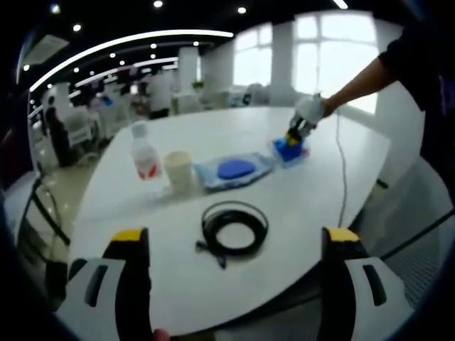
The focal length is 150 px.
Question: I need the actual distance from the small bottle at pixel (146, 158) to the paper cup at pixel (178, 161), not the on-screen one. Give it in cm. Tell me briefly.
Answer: approx 7.4 centimeters

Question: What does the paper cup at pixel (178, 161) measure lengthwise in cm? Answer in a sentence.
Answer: I'd say 9.9 centimeters.

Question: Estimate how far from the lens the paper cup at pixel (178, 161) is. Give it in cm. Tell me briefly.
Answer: Roughly 31.4 centimeters from the viewpoint.

